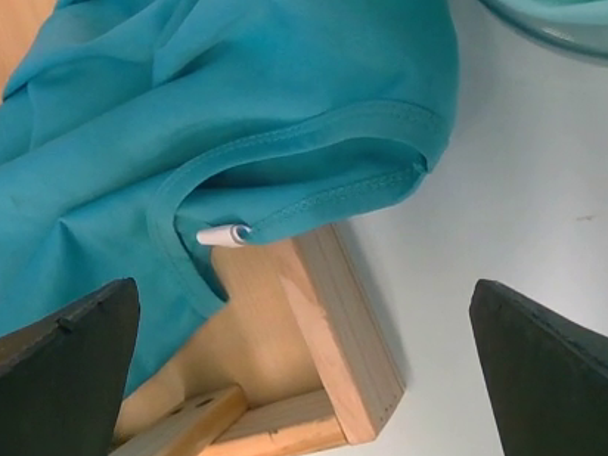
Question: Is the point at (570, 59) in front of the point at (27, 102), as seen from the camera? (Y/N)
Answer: Y

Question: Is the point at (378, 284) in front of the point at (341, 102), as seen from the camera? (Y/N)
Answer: N

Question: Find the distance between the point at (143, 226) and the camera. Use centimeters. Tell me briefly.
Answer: The camera is 28.9 cm from the point at (143, 226).

